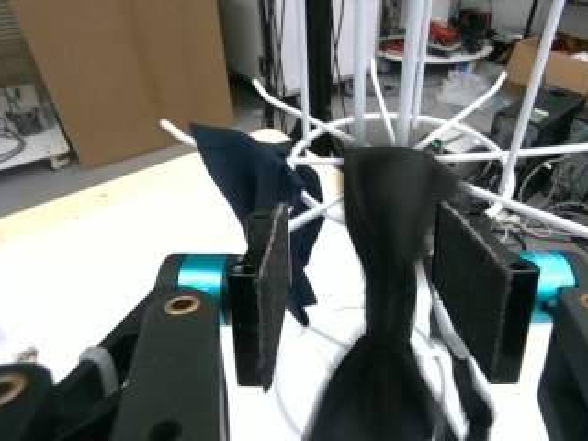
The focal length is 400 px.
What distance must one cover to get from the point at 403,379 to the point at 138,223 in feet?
1.474

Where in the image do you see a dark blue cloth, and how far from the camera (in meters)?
(248, 169), 0.161 meters

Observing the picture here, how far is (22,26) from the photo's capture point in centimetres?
150.3

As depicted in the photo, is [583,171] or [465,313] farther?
[583,171]

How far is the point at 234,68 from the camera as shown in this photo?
241.6 cm

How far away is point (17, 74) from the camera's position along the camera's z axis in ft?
6.707

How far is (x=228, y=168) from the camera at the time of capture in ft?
0.534

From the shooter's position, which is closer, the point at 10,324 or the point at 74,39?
the point at 10,324

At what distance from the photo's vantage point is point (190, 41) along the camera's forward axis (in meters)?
1.811

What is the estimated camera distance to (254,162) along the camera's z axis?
159 millimetres

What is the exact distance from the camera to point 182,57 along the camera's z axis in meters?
1.832

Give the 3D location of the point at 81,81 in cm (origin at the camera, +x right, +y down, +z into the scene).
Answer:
(-86.4, -56.8, 168.7)

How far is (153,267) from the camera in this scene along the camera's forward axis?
42.6cm

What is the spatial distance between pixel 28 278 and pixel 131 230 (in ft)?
0.354

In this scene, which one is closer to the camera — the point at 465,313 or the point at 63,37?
the point at 465,313

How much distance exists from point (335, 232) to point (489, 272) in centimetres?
38.0

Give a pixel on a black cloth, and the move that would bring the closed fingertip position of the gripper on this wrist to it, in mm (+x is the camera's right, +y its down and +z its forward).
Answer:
(392,228), offset (8, -4, -14)

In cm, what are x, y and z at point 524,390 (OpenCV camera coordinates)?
(17.9, 13.2, 29.6)

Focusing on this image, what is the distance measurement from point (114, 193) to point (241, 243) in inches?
9.10
